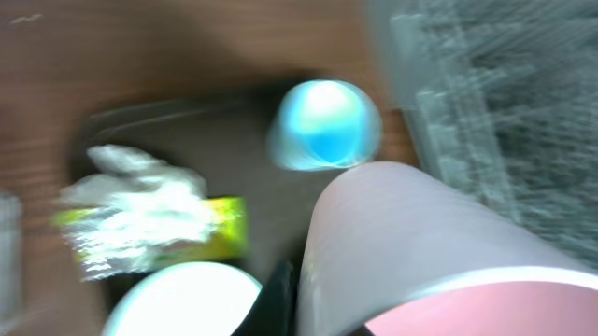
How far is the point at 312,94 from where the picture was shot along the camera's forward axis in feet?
0.897

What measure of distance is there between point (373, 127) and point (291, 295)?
332 mm

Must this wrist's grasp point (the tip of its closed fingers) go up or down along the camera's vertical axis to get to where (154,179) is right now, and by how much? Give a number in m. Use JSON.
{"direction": "up", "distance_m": 0.025}

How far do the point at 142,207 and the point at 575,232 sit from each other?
0.599 metres

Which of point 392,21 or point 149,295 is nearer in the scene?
point 149,295

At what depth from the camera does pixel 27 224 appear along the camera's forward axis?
24.1 cm

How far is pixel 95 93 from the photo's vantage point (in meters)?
0.277

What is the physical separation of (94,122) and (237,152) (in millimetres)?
130

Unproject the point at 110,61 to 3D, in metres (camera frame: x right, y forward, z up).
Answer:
(-0.182, 0.287, 0.102)

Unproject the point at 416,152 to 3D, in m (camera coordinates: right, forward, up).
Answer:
(0.143, 0.377, 0.020)

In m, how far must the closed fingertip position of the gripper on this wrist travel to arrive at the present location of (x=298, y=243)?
0.231

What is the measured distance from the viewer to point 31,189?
246mm

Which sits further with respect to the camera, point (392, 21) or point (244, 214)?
point (392, 21)

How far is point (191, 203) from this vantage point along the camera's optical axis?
0.240 meters

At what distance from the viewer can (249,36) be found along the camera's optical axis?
0.344m

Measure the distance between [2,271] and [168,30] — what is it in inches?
9.86

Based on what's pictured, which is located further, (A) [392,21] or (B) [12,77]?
(A) [392,21]

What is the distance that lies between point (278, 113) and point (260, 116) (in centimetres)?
2.2

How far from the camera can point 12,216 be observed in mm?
239

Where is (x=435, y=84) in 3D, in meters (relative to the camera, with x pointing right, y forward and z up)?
(0.148, 0.332, 0.092)

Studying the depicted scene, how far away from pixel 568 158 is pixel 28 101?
708mm

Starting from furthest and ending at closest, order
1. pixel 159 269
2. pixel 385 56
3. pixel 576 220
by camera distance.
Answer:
pixel 576 220 → pixel 385 56 → pixel 159 269

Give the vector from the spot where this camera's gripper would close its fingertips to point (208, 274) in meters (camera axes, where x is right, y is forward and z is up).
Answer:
(-0.075, 0.153, -0.054)

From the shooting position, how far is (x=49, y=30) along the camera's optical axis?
0.272 metres

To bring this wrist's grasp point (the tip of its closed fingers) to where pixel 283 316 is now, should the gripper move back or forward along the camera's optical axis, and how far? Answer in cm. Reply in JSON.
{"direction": "back", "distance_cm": 3.4}

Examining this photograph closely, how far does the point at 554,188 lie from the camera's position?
0.466 meters

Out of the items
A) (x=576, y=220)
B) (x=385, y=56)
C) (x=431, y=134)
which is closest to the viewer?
(x=431, y=134)
